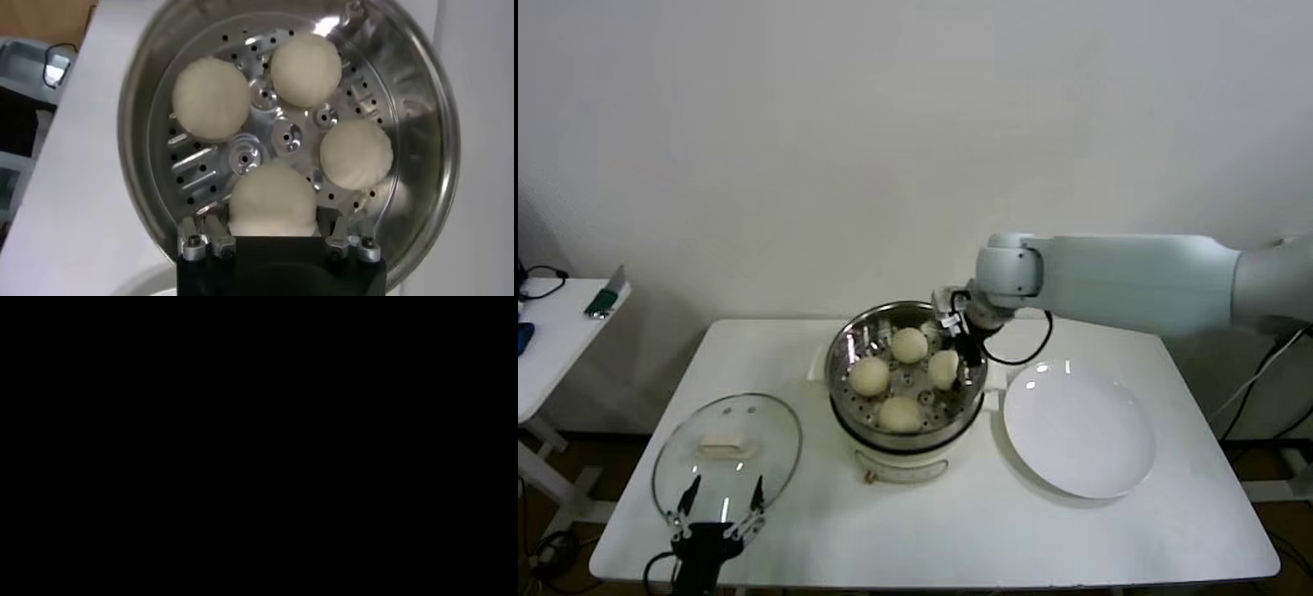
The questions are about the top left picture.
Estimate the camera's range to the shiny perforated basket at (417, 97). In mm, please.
Close to 257 mm.

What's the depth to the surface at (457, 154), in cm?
It's 23.7 cm away.

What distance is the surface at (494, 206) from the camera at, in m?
0.501 m.

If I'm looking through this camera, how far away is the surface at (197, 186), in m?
I'd say 0.255 m.

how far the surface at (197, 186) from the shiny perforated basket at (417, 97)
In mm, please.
approx 233 mm

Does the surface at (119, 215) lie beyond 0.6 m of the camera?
Nope

